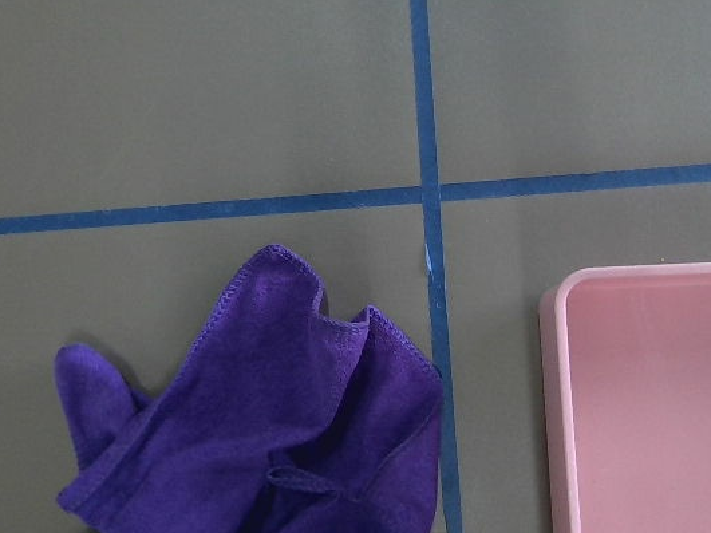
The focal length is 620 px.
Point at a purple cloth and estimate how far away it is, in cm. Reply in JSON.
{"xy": [288, 445], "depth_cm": 33.0}
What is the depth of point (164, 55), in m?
0.371
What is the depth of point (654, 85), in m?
0.352
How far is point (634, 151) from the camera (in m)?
0.351
